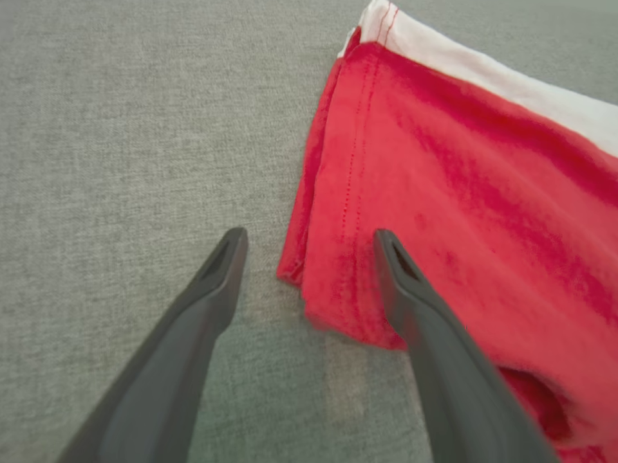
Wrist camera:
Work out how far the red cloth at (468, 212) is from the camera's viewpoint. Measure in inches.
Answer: ~5.4 inches
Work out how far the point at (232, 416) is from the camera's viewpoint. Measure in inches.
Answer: ~3.8 inches
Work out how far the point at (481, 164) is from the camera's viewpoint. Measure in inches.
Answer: ~5.5 inches
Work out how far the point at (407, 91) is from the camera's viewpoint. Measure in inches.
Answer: ~6.0 inches
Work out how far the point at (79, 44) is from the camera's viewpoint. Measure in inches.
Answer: ~5.4 inches
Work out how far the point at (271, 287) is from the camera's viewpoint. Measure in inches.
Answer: ~4.4 inches
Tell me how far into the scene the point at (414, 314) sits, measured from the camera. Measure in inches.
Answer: ~3.1 inches
